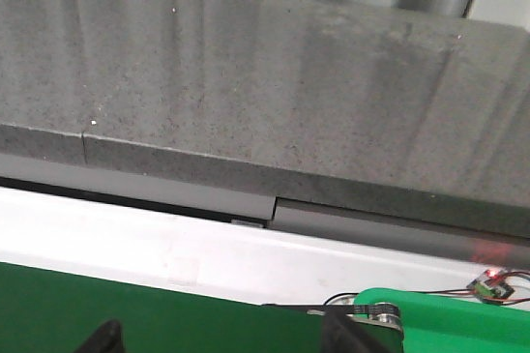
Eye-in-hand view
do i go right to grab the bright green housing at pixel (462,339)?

yes

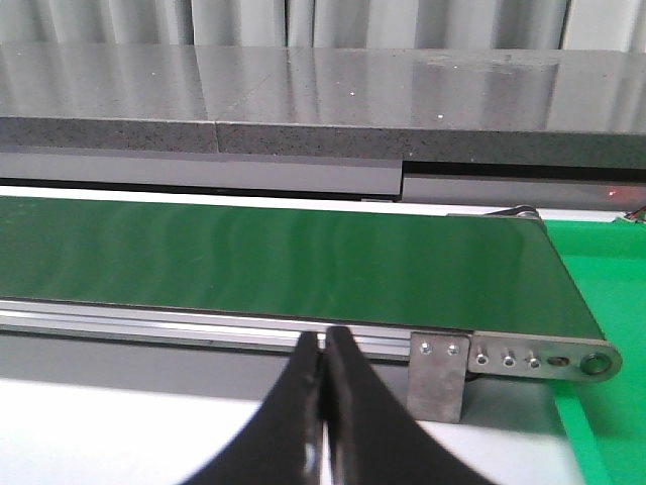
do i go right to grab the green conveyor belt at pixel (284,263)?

no

